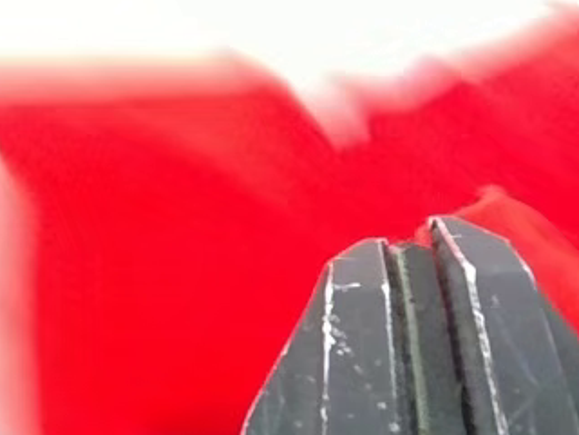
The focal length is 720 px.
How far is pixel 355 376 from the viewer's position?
0.205 feet

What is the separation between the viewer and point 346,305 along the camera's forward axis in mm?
70

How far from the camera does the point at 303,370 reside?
0.065m

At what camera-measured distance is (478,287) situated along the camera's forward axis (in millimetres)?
69

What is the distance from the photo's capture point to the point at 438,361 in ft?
0.215

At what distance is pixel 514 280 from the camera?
0.070 meters

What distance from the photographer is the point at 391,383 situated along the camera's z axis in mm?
62

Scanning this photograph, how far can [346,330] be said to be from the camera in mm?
67
